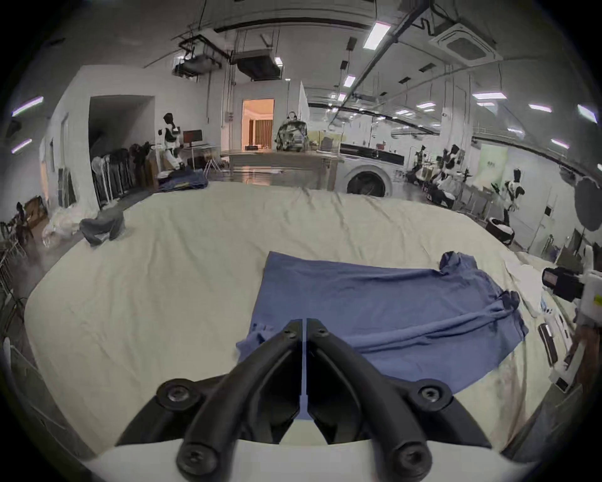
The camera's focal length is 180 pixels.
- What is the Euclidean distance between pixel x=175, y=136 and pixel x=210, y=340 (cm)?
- approx. 392.1 cm
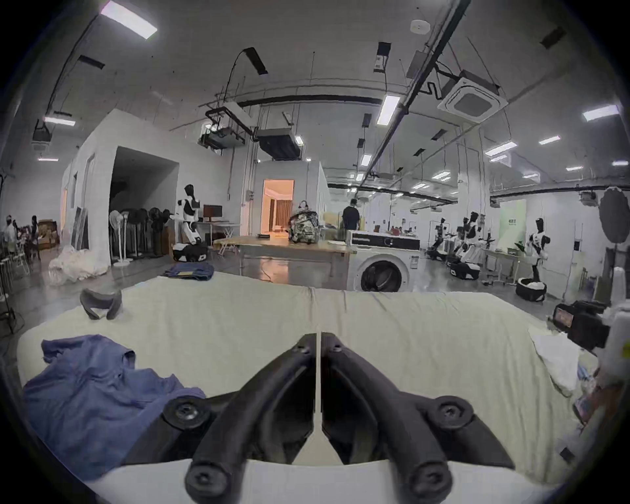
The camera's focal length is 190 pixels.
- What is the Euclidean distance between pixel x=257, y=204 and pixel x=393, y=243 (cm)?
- approx. 589.8 cm
